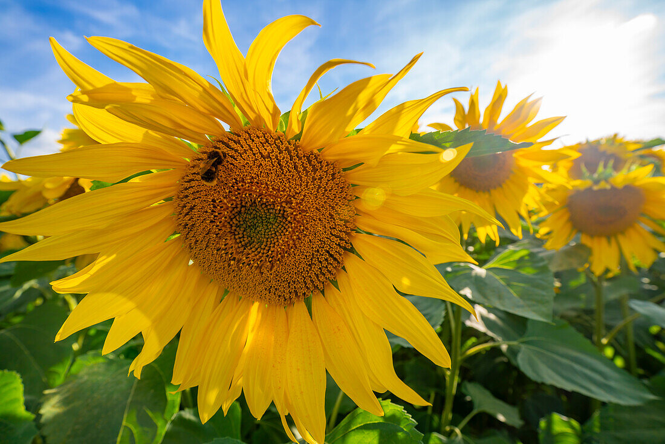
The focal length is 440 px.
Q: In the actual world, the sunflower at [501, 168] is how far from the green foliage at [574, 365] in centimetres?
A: That's roughly 27 cm.
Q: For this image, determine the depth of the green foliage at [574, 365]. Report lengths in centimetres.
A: It's roughly 57 cm from the lens.
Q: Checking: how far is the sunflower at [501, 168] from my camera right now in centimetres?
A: The sunflower at [501, 168] sits about 57 cm away.
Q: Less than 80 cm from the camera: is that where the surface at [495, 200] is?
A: Yes
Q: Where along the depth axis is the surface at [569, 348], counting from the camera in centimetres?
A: Roughly 60 cm.
